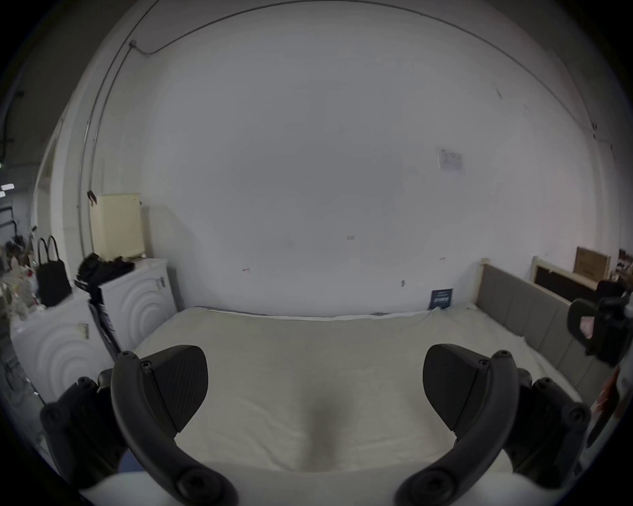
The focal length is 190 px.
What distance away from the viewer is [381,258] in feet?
3.489

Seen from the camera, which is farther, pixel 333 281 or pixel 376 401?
pixel 333 281

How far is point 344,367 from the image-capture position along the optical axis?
26.86 inches

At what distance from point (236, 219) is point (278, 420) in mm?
1080

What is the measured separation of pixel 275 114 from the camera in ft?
3.167

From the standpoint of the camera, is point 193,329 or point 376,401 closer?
point 376,401

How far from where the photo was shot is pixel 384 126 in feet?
2.993

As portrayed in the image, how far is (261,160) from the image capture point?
1.039 m

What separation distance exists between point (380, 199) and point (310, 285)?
645 millimetres

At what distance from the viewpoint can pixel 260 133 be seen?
1.003 metres

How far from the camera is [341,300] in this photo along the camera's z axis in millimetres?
1135

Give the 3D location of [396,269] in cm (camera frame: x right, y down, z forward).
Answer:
(46.9, 9.6, 106.4)

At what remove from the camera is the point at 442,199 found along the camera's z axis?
0.952 metres

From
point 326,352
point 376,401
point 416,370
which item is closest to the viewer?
point 376,401

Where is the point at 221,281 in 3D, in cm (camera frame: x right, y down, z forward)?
(-66.1, 20.0, 123.2)

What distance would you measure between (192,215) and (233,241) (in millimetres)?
397

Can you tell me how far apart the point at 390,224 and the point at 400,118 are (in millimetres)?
658

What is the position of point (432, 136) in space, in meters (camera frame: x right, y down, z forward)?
(0.698, -0.704, 0.882)

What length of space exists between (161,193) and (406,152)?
1.791m

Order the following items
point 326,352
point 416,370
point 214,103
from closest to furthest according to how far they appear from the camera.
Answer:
point 416,370, point 326,352, point 214,103

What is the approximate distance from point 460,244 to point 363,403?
3.417 feet

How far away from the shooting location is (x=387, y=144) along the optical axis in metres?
0.934

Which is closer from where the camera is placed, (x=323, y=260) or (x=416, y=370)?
(x=416, y=370)
